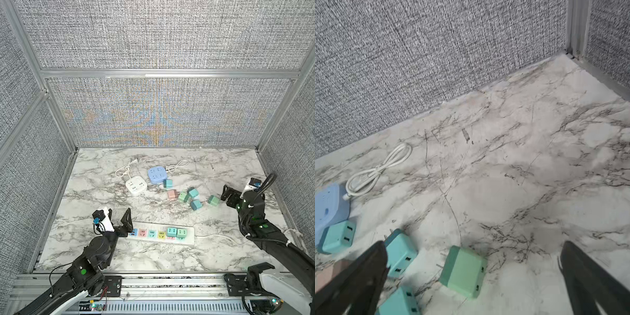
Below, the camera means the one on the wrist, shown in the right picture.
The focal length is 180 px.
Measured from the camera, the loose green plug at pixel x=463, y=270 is 8.2 in away.
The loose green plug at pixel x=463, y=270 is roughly 1.9 in across.
